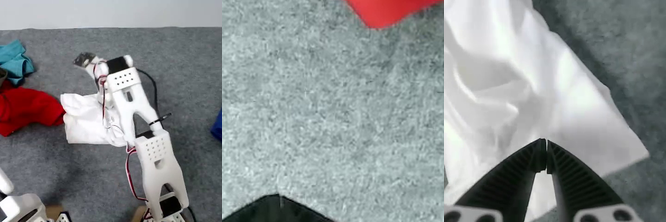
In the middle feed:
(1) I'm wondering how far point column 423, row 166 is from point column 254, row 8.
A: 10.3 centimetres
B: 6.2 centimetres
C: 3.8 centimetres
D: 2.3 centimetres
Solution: A
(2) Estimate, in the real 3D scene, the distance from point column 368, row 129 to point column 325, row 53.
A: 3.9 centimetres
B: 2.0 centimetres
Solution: A
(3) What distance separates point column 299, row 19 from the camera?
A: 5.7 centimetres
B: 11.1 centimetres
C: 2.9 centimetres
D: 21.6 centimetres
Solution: D
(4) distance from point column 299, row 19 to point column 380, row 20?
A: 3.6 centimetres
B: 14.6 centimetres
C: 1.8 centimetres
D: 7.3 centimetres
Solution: A
